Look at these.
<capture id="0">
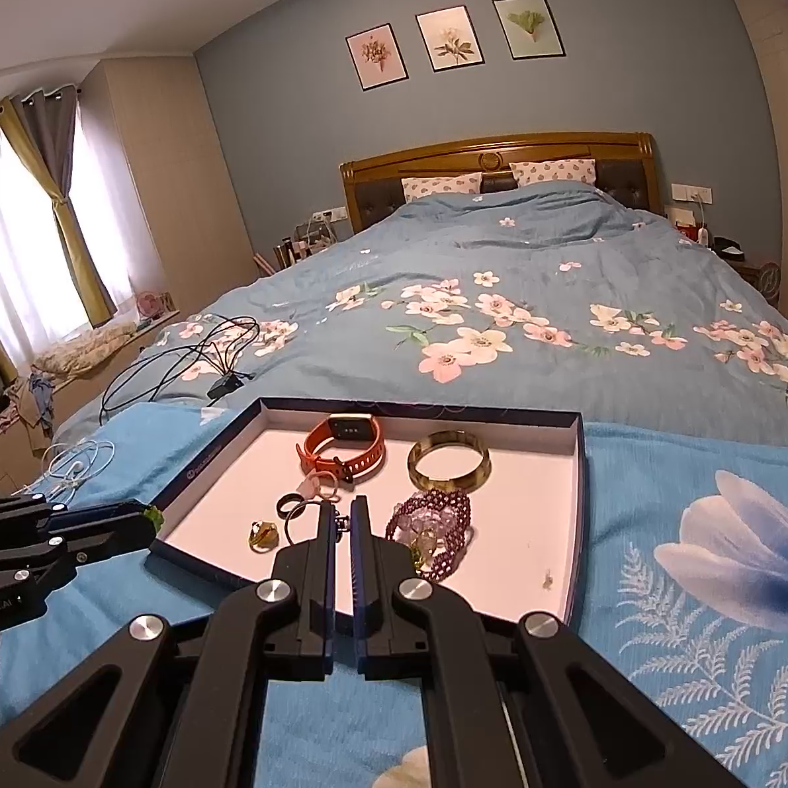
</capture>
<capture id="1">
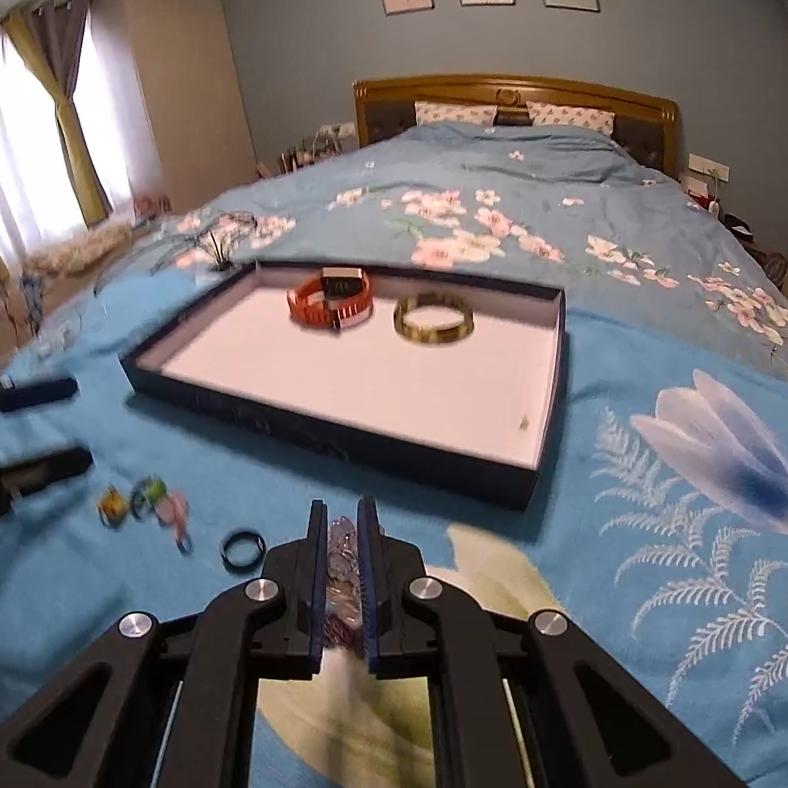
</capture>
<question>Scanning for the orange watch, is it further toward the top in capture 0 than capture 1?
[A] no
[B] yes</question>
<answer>[A]</answer>
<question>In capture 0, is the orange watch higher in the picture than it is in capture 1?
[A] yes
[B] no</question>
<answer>[B]</answer>
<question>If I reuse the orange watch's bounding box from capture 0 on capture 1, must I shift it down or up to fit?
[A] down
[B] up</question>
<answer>[B]</answer>
